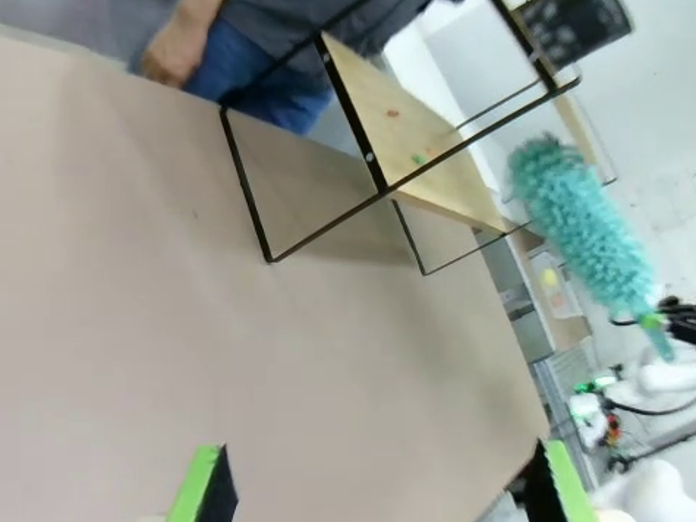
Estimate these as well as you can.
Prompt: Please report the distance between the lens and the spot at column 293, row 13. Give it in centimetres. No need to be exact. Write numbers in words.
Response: Sixty-eight centimetres.

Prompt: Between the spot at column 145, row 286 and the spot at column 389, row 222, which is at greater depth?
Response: The spot at column 389, row 222.

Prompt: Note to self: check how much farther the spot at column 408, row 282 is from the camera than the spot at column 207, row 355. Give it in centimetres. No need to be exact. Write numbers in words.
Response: Forty-four centimetres.

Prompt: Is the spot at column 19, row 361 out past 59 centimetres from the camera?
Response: No.

